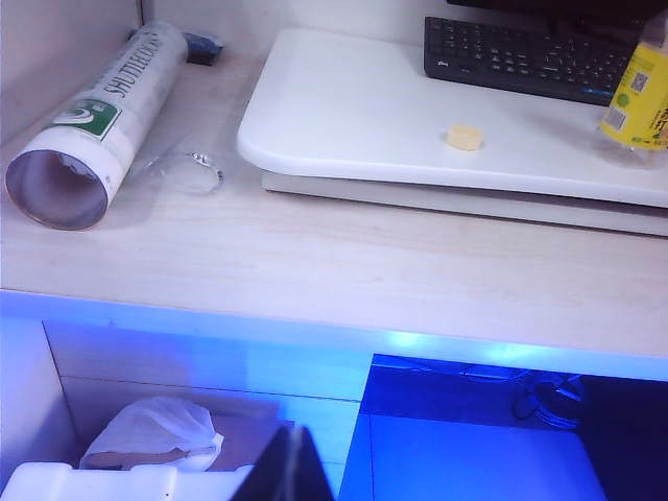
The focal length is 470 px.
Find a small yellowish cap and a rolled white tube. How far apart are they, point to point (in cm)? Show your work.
Small yellowish cap: pixel (466, 137), depth ~ 46.4 cm
Rolled white tube: pixel (95, 125), depth ~ 37.7 cm
Difference in the image plane ~ 31.6 cm
Depth difference = 46.4 - 37.7 = 8.7 cm
Straight-line distance = sqrt(difference in the image plane**2 + depth difference**2) = sqrt(31.6**2 + 8.7**2) = 32.8 cm
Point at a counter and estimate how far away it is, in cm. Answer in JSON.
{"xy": [344, 276], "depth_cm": 37.4}
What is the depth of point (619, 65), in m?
0.688
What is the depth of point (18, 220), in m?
0.369
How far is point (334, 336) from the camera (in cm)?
33.5
